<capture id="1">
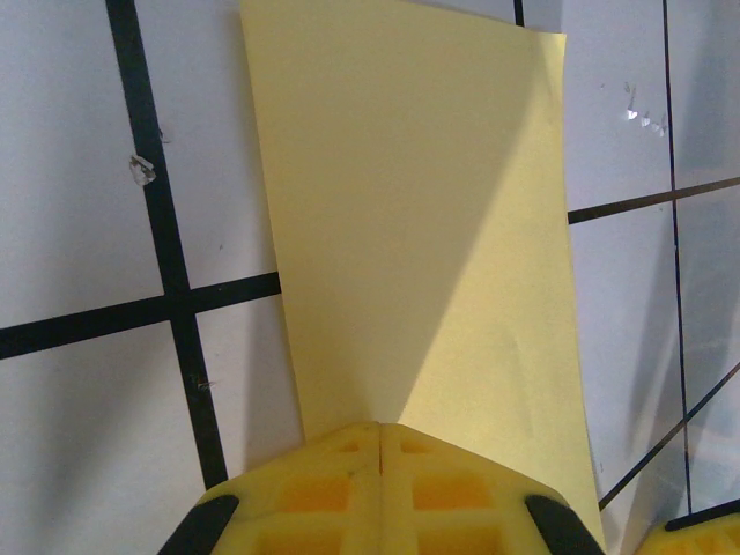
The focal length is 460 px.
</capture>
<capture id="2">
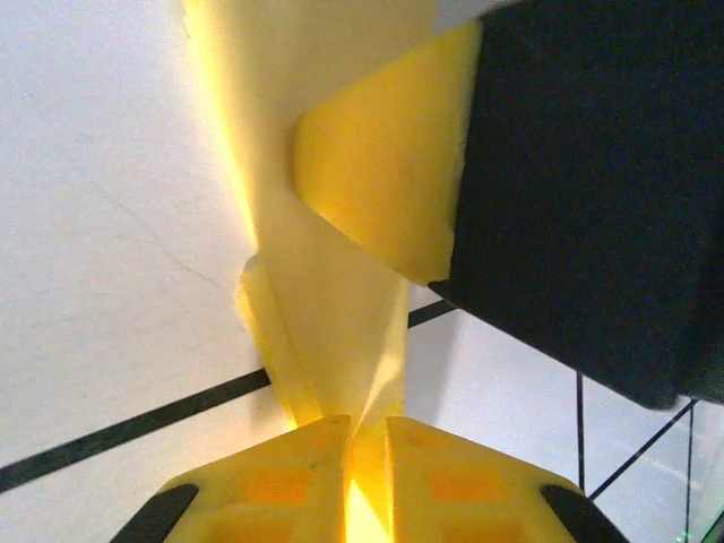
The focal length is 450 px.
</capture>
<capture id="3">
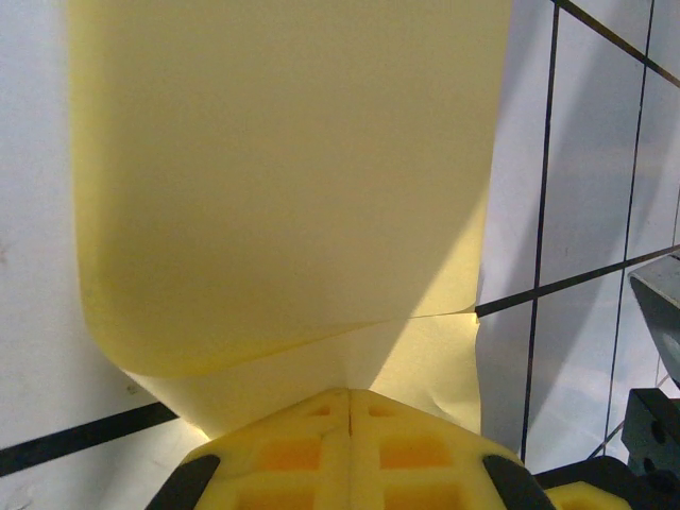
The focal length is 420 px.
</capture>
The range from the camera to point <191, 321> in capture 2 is 8 cm.
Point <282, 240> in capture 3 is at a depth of 8 cm.
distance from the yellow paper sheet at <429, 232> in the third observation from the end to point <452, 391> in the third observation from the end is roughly 4 cm
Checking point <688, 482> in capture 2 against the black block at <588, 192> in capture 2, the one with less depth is the black block at <588, 192> in capture 2.
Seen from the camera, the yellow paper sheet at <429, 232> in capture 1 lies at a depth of 10 cm.
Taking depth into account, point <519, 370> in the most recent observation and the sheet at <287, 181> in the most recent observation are 12 cm apart.
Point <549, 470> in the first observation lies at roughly 14 cm from the camera.
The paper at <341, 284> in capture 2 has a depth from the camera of 9 cm.
